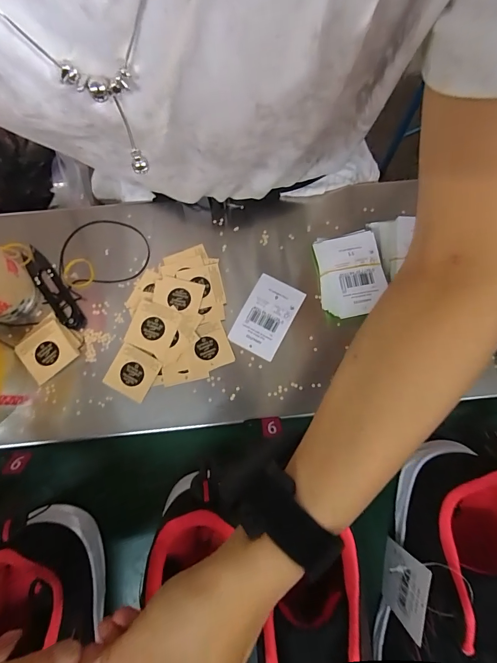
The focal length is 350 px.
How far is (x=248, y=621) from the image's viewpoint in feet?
0.538

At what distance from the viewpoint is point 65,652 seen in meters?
0.196

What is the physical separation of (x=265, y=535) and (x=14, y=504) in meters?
0.266

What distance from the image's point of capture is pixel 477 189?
5.76 inches

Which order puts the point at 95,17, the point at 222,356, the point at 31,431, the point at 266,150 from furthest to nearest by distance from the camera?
the point at 31,431 → the point at 222,356 → the point at 266,150 → the point at 95,17

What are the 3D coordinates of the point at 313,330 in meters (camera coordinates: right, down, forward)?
(0.092, -0.002, 0.493)

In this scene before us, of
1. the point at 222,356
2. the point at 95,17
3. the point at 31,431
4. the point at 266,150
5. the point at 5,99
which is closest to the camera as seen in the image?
the point at 95,17

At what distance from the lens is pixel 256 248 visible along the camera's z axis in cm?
42.0

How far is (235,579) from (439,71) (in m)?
0.237

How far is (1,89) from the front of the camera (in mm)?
154

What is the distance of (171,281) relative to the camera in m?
0.349

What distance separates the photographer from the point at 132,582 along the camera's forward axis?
0.321 meters

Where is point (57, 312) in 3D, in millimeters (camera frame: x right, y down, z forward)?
(-189, -19, 345)

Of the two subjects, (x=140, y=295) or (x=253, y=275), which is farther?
(x=253, y=275)

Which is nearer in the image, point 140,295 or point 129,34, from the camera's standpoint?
point 129,34

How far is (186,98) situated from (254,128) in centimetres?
3.6

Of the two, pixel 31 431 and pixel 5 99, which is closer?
pixel 5 99

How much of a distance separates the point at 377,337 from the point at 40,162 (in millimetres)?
595

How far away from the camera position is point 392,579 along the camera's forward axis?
298 mm

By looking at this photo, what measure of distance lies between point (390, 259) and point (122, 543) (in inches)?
14.57

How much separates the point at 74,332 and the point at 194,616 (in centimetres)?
26.1

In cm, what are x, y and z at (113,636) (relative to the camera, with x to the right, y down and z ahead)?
(-8.3, 18.7, 21.3)

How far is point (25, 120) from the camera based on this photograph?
17.2 centimetres
